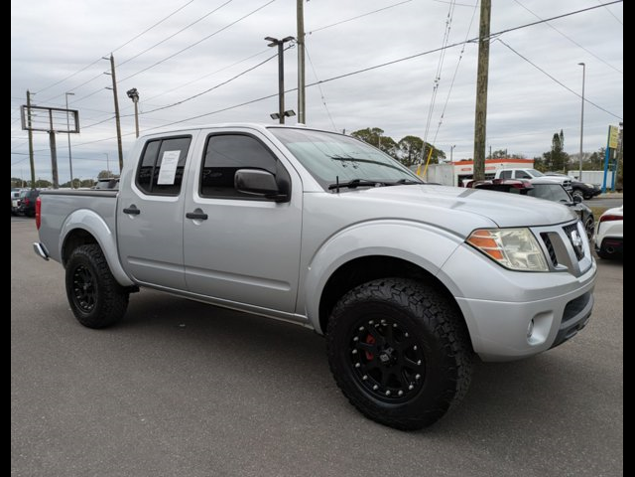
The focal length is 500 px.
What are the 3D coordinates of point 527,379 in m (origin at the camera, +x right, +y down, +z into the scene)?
(1.53, 1.03, 3.64)

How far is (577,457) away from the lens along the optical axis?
8.64ft

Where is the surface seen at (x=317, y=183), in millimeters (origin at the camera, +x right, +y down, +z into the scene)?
(3, -371, 3355)

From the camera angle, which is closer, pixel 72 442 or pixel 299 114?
pixel 72 442

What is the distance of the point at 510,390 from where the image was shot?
3463 millimetres

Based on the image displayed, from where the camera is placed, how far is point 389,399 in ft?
9.67

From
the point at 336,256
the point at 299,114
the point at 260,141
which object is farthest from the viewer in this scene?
the point at 299,114

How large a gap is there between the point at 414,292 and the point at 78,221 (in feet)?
11.9

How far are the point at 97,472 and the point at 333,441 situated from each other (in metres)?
1.24

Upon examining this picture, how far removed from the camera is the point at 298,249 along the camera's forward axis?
333cm

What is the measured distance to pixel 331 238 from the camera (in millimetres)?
3180

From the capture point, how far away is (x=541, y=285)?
262 centimetres

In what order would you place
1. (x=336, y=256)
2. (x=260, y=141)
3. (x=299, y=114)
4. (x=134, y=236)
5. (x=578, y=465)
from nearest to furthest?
1. (x=578, y=465)
2. (x=336, y=256)
3. (x=260, y=141)
4. (x=134, y=236)
5. (x=299, y=114)

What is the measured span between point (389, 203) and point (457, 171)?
45.9m

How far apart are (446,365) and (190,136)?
2819 mm

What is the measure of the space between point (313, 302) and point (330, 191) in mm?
747

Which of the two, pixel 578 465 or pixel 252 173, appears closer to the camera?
pixel 578 465

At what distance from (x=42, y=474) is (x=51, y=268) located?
7.30 metres

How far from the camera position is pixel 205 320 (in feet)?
17.3

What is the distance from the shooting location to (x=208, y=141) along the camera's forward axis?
4059mm

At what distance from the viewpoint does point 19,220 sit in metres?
26.5

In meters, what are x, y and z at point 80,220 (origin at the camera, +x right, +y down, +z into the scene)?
(-2.34, -0.18, 4.93)

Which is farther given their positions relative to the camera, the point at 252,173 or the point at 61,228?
the point at 61,228
